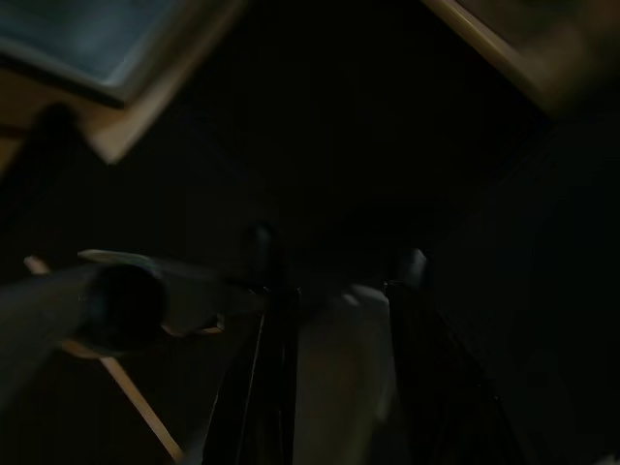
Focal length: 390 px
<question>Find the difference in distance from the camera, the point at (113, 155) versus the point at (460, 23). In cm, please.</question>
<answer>Approx. 20.8 centimetres</answer>
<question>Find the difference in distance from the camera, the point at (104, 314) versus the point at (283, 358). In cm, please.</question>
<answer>Approx. 24.0 centimetres</answer>
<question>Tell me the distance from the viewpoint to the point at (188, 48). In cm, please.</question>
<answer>Approx. 70.7 centimetres</answer>
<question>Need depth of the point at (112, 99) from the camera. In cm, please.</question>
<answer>Approx. 73.8 centimetres</answer>
